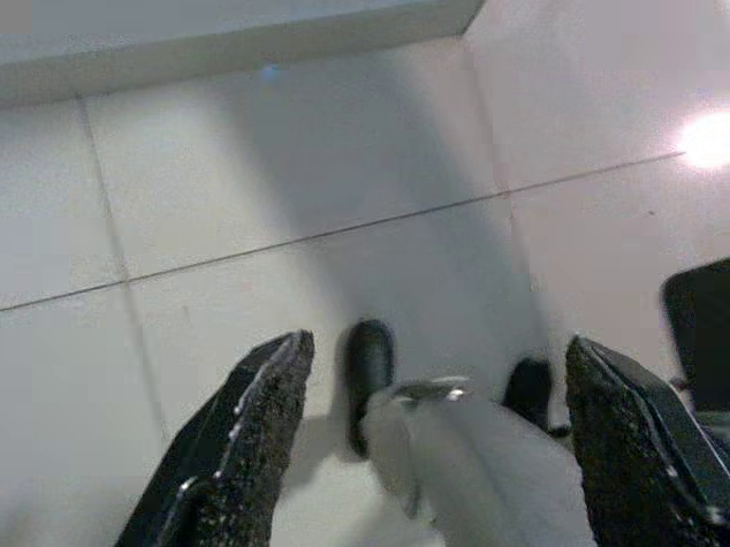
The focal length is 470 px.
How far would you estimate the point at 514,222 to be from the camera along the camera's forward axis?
2.495ft

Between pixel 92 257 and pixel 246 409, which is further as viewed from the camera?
pixel 92 257

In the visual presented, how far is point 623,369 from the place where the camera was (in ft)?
0.30

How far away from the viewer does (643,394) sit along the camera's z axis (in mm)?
83

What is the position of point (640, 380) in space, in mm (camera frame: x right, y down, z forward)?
(51, 20, 87)

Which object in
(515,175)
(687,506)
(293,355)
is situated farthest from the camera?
(515,175)

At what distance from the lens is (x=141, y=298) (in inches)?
25.16

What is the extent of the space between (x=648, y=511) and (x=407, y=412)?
29.2 centimetres

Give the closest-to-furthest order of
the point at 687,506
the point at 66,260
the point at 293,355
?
1. the point at 687,506
2. the point at 293,355
3. the point at 66,260

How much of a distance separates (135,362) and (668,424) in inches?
25.99

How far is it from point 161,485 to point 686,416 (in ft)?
0.28

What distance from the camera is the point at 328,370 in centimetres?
66.2

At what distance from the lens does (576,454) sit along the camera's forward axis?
0.10m

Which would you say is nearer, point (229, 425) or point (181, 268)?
point (229, 425)

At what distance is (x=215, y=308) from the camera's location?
65.3 cm

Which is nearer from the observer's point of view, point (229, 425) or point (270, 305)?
point (229, 425)

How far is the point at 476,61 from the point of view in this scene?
797 millimetres

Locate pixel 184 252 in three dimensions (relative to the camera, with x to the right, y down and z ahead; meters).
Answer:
(-0.251, -0.029, 0.657)

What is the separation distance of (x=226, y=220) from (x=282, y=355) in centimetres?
61.1

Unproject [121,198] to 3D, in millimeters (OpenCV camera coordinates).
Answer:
(-339, -104, 654)

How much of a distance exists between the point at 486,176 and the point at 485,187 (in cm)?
1.8

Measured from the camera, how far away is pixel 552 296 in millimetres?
751

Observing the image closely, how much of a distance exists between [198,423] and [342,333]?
23.59 inches
